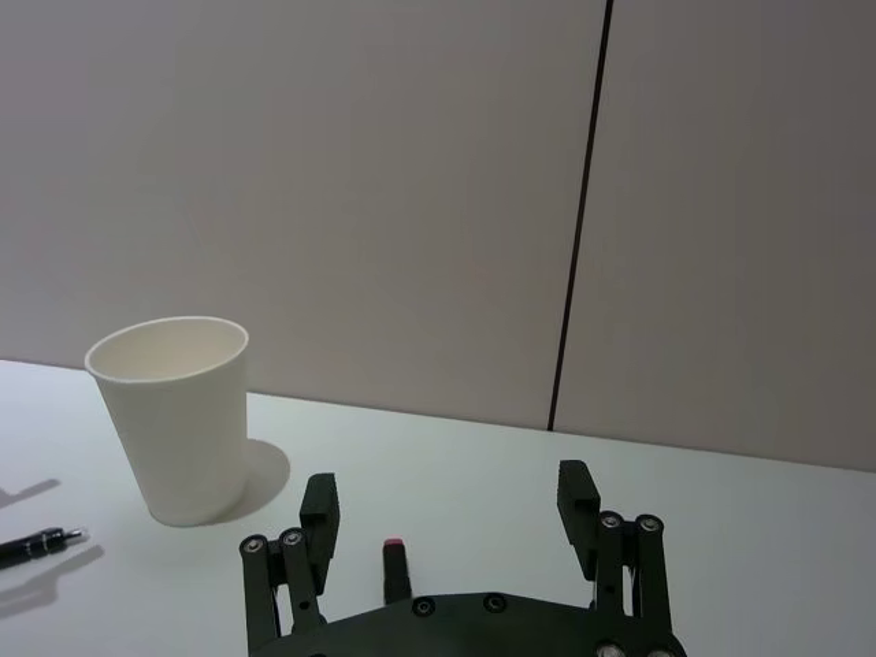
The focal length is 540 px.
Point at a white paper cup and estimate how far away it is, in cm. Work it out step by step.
Position in the image: (162, 359)
Edge pixels: (153, 320), (233, 503)
Size in pixels = sqrt((233 - 153)^2 + (503 - 320)^2) = 200 px
Physical size: about 13.2 cm
Depth = focal length * physical size / size in pixels = 540 * 13.2 / 200 = 35.6 cm
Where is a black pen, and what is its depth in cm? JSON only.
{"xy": [49, 541], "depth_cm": 32.4}
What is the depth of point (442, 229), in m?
0.405
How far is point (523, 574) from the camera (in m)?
0.332
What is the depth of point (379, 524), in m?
0.362
